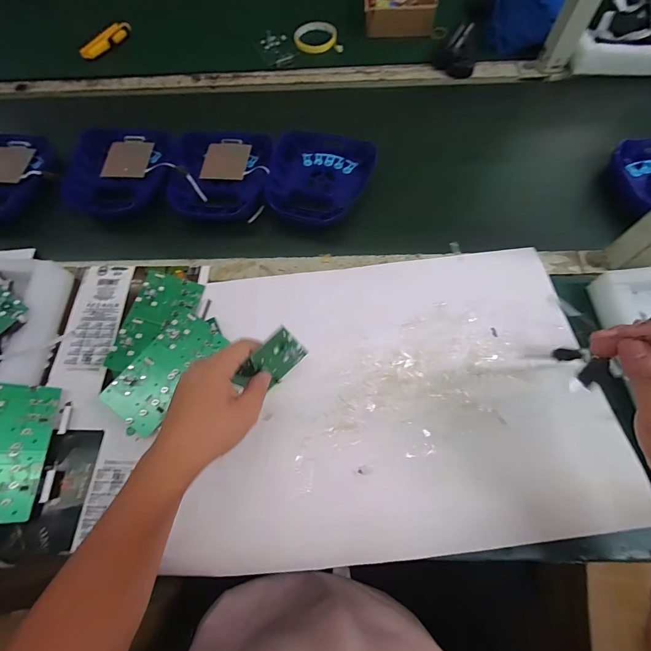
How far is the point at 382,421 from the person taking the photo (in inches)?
16.87

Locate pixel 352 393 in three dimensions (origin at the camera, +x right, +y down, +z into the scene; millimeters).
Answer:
(33, 85, 441)

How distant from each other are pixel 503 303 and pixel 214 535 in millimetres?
460

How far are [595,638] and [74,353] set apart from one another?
767 millimetres

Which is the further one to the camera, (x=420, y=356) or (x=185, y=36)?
(x=185, y=36)

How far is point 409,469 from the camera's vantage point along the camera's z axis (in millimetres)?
405

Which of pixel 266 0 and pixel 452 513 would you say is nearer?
pixel 452 513

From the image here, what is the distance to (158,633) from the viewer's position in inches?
19.06

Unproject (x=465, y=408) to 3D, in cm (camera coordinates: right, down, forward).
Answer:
(17.1, 10.1, 42.7)

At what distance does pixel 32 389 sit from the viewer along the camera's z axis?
0.43 metres

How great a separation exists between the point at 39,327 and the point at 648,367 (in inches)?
25.63

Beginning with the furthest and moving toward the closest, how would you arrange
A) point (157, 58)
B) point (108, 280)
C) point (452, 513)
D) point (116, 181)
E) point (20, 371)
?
point (157, 58)
point (116, 181)
point (108, 280)
point (20, 371)
point (452, 513)

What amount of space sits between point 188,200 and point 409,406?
0.46 metres

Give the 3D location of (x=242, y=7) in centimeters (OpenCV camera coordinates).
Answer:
(-26.2, -100.7, 111.5)

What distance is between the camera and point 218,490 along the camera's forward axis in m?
0.41

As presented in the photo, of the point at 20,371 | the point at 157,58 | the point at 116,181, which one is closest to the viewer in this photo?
the point at 20,371

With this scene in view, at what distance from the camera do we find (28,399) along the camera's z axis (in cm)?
42.7

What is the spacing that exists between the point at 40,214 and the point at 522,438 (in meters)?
0.79

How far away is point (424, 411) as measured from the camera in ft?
1.41

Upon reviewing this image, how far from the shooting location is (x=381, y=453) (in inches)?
16.35

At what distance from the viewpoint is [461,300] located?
49.1 cm

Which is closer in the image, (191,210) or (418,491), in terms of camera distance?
(418,491)

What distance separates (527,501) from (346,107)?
2.423ft
